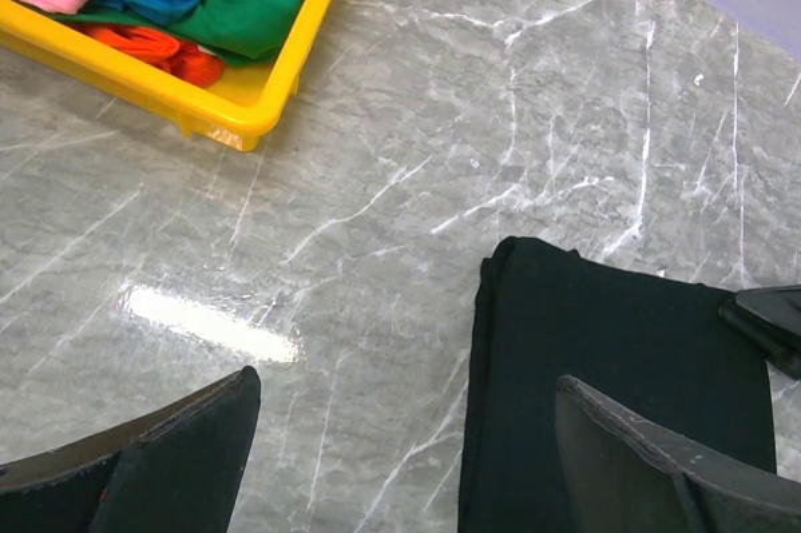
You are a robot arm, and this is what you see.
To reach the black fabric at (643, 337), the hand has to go right.
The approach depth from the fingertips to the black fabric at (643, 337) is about 167 mm.
